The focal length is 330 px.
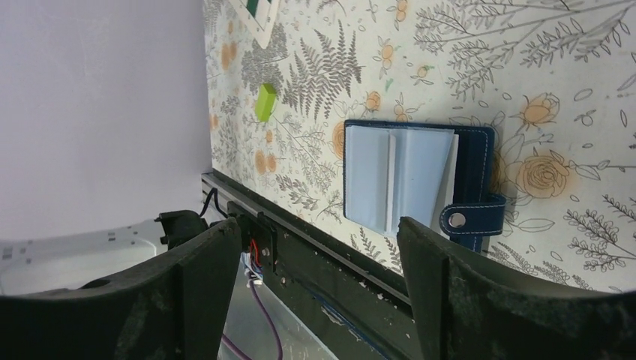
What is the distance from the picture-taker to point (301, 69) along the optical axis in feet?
1.27

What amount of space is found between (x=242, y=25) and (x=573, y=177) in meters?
0.49

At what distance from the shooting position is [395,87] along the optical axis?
0.901 ft

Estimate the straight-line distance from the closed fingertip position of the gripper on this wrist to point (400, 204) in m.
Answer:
0.14

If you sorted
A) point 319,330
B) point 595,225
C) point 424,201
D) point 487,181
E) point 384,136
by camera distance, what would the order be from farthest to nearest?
point 319,330
point 384,136
point 424,201
point 487,181
point 595,225

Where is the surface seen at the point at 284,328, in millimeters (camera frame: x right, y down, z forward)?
(-58, 233, 518)

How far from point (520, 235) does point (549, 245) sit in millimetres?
16

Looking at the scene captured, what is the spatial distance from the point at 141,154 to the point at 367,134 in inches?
24.56

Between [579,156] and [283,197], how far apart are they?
0.35 meters

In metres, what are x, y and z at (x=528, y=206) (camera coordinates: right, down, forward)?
(0.130, 0.014, 0.201)

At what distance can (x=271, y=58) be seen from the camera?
0.45 metres

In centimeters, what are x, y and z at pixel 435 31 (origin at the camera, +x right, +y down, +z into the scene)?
(8.4, -11.2, 23.7)

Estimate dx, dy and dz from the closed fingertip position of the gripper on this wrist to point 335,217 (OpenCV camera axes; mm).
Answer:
(17, 21, 221)

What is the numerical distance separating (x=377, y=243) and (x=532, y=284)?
0.25 m

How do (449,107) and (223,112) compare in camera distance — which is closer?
(449,107)

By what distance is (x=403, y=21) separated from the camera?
259 millimetres

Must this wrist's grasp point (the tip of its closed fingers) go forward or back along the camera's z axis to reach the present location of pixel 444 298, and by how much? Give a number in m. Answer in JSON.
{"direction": "back", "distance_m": 0.057}

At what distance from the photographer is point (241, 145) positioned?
0.58 metres

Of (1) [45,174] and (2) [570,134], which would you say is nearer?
(2) [570,134]

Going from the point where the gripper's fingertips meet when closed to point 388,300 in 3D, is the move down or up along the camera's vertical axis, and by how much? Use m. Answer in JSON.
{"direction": "down", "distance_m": 0.095}

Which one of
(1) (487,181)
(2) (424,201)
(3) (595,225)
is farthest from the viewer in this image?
(2) (424,201)

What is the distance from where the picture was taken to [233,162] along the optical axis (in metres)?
0.62

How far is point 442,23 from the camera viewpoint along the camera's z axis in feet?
0.76

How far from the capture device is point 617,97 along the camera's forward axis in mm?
161

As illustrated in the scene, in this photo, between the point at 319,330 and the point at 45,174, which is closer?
the point at 319,330

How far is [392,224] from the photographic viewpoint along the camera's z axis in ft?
0.93
